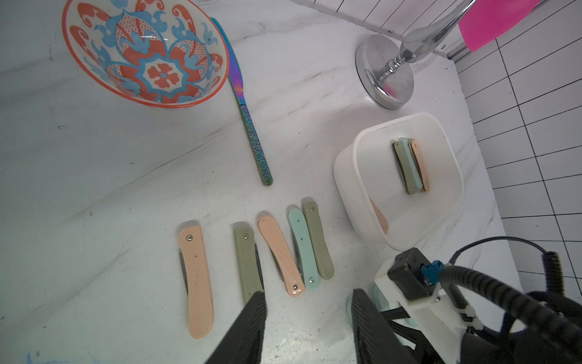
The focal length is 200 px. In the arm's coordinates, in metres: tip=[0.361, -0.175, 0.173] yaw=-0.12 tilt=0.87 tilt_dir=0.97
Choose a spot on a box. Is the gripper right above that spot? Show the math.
Box: pixel (379, 176)
Spot straight below the gripper: (301, 298)
Offset right in the image: about 0.241 m
Offset up in the image: about 0.135 m
Image right, in the arm's axes = (cos(yaw), sin(yaw)) = (cos(-0.12), sin(-0.12)) = (0.993, -0.120)
Image up, in the arm's axes = (-sin(yaw), cos(yaw)) = (0.120, 0.993)
Move = offset right * image right + offset up * image up = 0.241 * (0.993, -0.120) + 0.135 * (0.120, 0.993) = (0.256, 0.105) m
New position = tip + move = (0.361, -0.175) + (0.256, 0.105) = (0.617, -0.070) m
Distance to move = sqrt(0.256^2 + 0.105^2) = 0.277 m
Lined up (within 0.02 m)? 0.277 >= 0.02, so no
